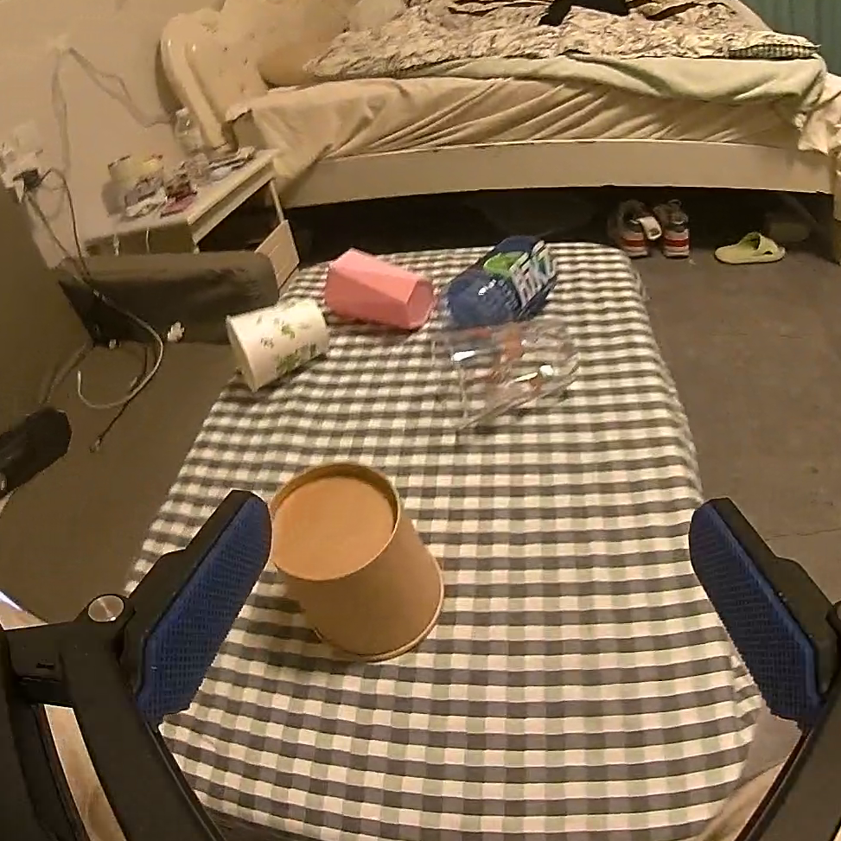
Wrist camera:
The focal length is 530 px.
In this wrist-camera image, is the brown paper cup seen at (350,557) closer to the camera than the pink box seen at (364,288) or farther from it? closer
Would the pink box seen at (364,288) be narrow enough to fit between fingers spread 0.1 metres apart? Yes.
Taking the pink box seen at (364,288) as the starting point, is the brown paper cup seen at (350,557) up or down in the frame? down
